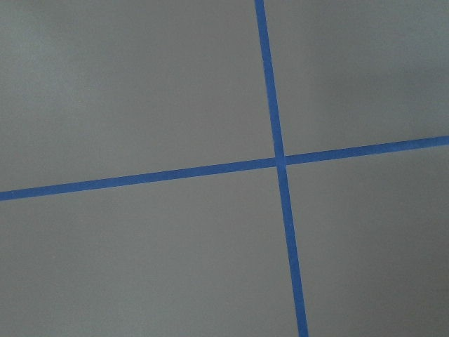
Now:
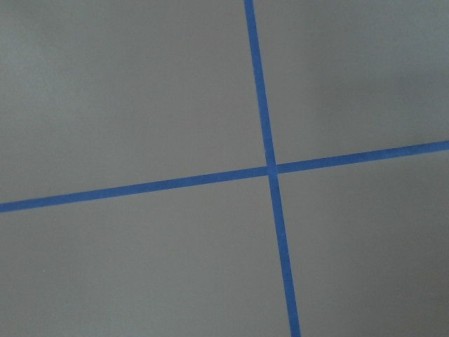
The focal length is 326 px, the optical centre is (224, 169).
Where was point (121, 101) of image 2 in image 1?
[131, 92]
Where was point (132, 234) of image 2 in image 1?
[141, 223]
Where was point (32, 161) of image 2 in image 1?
[43, 150]
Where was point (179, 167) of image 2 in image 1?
[188, 157]
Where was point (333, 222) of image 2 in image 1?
[340, 214]
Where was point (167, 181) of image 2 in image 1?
[176, 171]
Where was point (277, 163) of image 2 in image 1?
[286, 154]
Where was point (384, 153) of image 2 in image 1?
[391, 146]
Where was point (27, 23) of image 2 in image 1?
[38, 13]
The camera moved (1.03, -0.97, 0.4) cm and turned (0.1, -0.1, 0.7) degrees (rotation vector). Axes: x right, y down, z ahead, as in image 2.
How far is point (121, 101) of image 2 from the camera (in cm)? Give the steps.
Same point in image 1: (131, 92)
Lens distortion: small
Corrected for the turn = (131, 92) rotated by (-0.1, 0.1, -0.7) degrees = (131, 94)
Parallax in x = 131 - 121 = 10 px
Pixels from centre = 131 - 224 = -93 px
Depth = (focal length * move right - pixels from centre * move ahead) / parallax = (326 * 1.03 - (-93) * 0.4) / 10 = (335.78 - (-37.2)) / 10 = 372.98 / 10 = 37.3 cm
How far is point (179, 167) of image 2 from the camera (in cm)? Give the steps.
Same point in image 1: (188, 157)
Lens distortion: small
Corrected for the turn = (188, 157) rotated by (-0.1, 0.1, -0.7) degrees = (188, 158)
Parallax in x = 188 - 179 = 9 px, too small to triangulate
Depth ≈ 35.8 cm
